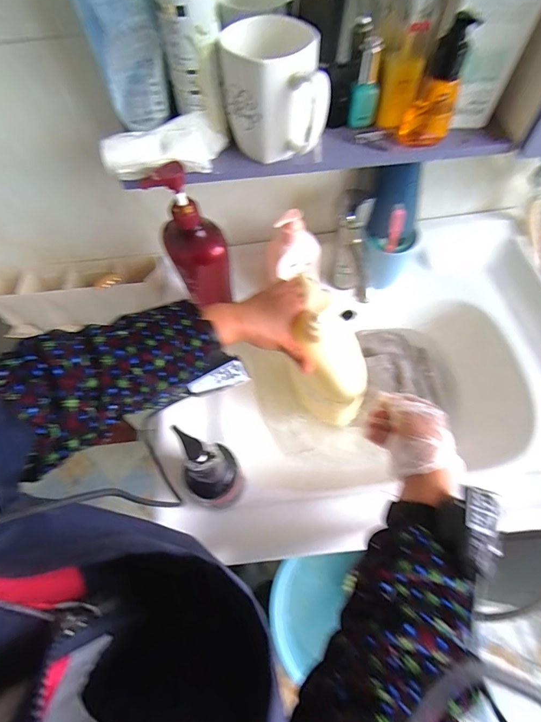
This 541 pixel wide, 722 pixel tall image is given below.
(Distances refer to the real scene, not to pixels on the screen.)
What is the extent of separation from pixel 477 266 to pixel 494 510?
45.8 centimetres

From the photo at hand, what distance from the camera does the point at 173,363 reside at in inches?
14.66

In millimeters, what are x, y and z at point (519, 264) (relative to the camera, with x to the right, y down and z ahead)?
(413, -161, 603)

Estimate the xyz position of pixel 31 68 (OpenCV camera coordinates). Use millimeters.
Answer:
(-265, -323, 391)

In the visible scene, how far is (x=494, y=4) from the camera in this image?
1.055 feet

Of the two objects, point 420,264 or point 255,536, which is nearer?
point 255,536

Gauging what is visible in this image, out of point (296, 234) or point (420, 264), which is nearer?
point (296, 234)

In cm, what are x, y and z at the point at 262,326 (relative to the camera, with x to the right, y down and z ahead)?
(-1.0, -4.1, 42.3)

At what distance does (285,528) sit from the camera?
1.479ft

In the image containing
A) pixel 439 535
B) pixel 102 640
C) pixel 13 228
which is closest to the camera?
pixel 102 640

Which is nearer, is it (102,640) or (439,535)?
(102,640)

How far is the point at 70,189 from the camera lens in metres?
0.517

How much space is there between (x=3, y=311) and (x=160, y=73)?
1.570 feet

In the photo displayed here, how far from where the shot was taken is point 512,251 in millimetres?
604

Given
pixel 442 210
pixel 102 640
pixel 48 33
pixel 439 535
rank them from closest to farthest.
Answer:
pixel 102 640 < pixel 439 535 < pixel 48 33 < pixel 442 210

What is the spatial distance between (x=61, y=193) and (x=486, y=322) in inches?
27.11

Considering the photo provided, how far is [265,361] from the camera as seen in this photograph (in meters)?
0.648

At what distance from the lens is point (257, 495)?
0.483 metres

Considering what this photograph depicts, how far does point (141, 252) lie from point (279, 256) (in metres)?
0.254

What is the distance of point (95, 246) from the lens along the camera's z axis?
603 mm

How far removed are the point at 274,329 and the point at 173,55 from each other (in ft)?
0.928

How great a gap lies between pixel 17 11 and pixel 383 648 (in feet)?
2.063

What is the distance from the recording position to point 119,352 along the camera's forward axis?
0.342 metres
